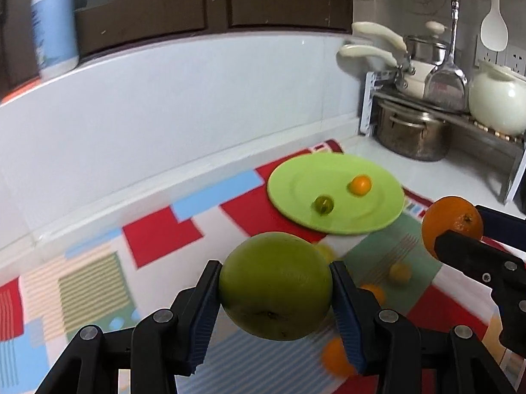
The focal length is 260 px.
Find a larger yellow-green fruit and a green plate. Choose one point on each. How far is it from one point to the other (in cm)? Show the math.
Larger yellow-green fruit: pixel (274, 282), depth ≈ 9.2 cm
Green plate: pixel (305, 177), depth ≈ 45.1 cm
Offset across the image ≈ 8.4 cm
Depth offset = 45.1 - 9.2 = 35.9 cm
Total distance = sqrt(offset across the image^2 + depth offset^2) = sqrt(8.4^2 + 35.9^2) = 36.9 cm
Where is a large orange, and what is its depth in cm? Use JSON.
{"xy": [453, 212], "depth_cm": 12.7}
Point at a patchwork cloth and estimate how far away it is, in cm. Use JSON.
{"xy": [112, 280], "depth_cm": 28.0}
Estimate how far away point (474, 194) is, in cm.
42.3
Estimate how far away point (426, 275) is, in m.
0.281
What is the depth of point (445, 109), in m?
0.429
